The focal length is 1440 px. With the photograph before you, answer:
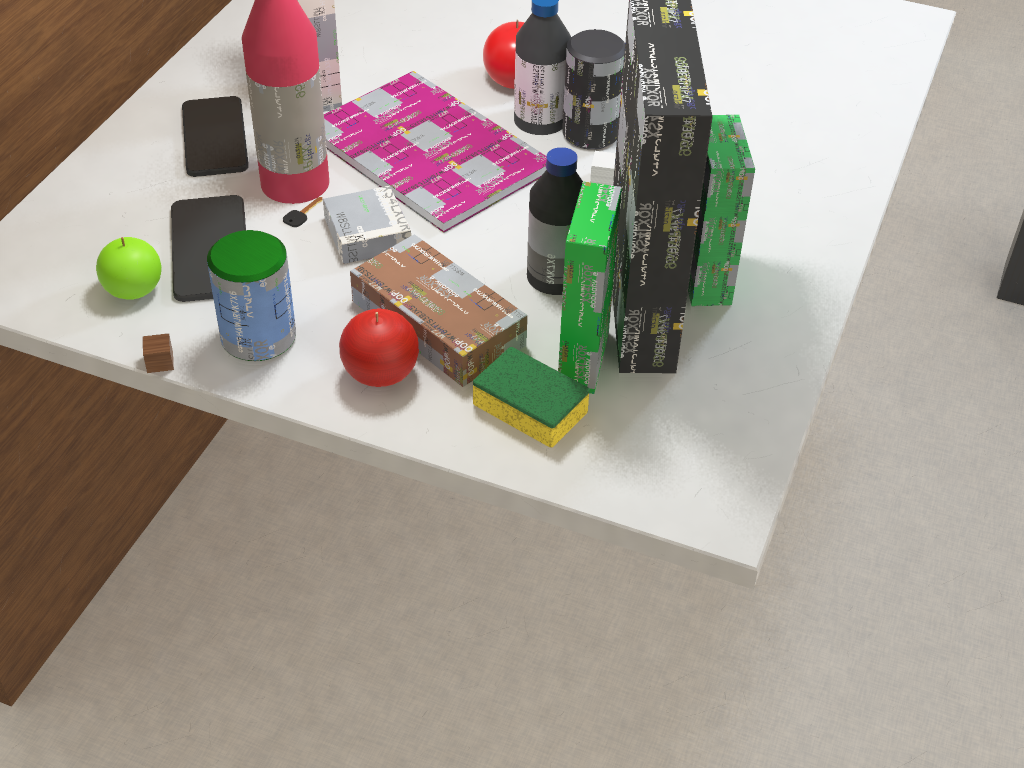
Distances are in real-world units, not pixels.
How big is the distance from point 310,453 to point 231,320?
3.426ft

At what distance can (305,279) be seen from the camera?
1.487 metres

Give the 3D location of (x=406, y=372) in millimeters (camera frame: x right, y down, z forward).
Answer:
(-99, -11, 1356)

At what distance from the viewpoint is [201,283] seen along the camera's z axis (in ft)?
4.812

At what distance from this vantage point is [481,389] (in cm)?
134.0

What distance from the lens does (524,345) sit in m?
1.420

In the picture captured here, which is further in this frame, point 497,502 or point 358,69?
point 358,69

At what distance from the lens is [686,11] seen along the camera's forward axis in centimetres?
130.0

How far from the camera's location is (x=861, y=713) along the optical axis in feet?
6.758

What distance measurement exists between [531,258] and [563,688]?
84.0 centimetres

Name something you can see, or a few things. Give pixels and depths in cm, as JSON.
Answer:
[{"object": "box", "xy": [589, 282], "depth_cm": 128.0}]

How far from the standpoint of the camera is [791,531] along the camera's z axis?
2.292m

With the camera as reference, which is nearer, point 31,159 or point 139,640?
point 31,159

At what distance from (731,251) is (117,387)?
1.025m

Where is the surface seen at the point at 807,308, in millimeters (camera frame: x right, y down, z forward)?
(302, -77, 1470)

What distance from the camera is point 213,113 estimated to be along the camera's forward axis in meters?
1.676

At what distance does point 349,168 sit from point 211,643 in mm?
843

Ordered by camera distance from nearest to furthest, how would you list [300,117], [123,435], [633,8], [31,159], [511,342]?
1. [633,8]
2. [511,342]
3. [300,117]
4. [31,159]
5. [123,435]
